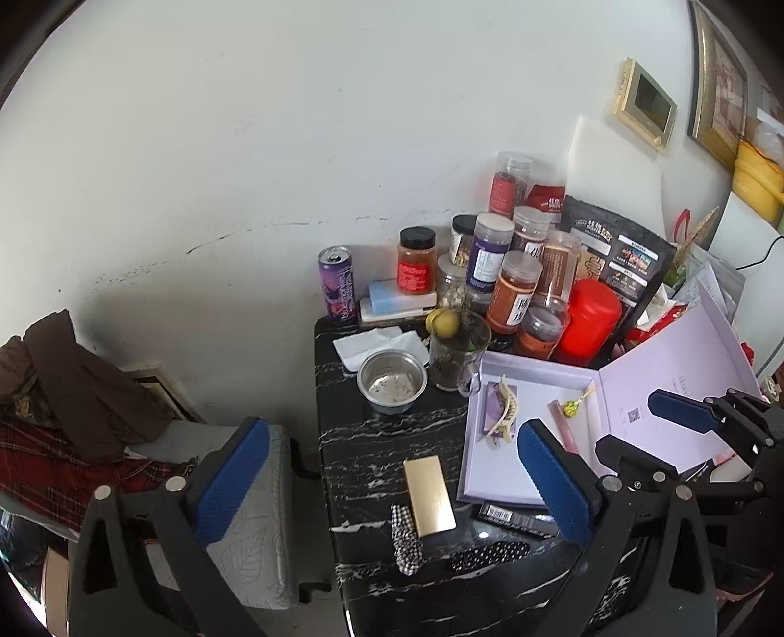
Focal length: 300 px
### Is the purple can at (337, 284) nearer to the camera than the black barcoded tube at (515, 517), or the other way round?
The black barcoded tube.

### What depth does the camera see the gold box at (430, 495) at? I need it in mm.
~321 millimeters.

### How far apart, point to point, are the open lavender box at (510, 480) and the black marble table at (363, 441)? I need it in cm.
~21.7 centimeters.

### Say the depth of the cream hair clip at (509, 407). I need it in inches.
~16.1 inches.

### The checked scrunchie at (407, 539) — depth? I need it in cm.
~29.3 centimeters.

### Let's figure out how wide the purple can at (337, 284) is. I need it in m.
~0.053 meters.

